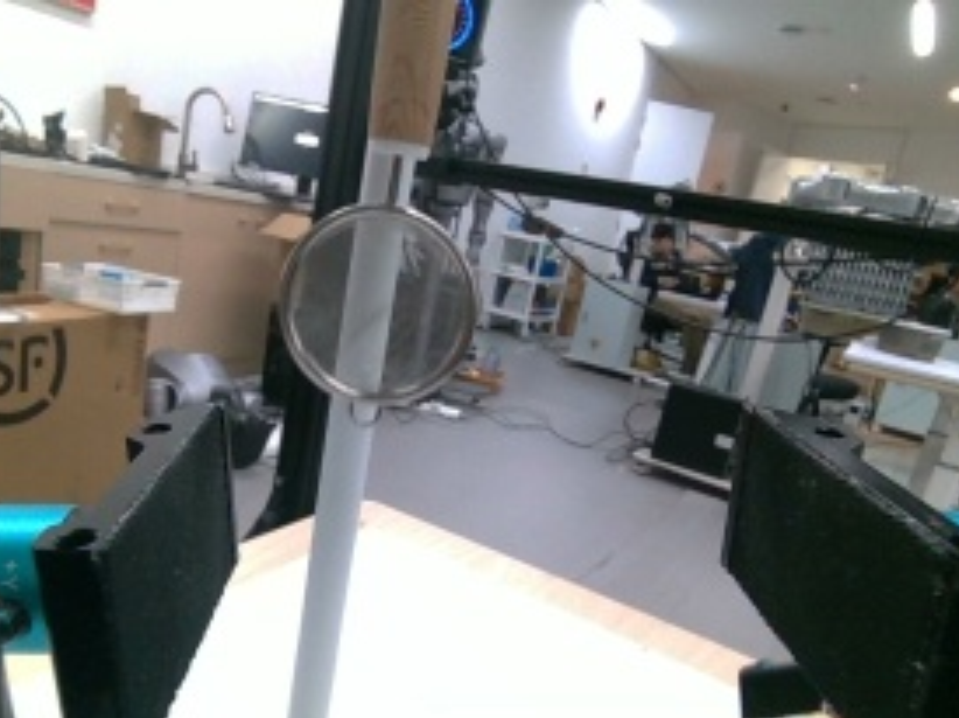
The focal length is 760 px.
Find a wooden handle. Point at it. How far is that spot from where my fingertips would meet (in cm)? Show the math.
Where the fingertips would meet: pixel (474, 470), depth ~ 11.4 cm
Wooden handle: pixel (400, 113), depth ~ 25.5 cm
Ahead = object depth - fingertip depth = 25.5 - 11.4 = 14.1 cm
Right of the fingertips ~ -1.3 cm
Down from the fingertips ~ -11.0 cm
Total distance = sqrt(ahead**2 + right**2 + down**2) = sqrt(14.1**2 + (-1.3)**2 + (-11.0)**2) = 17.9 cm
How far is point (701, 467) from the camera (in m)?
3.055
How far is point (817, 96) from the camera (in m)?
5.018
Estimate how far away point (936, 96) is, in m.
4.695
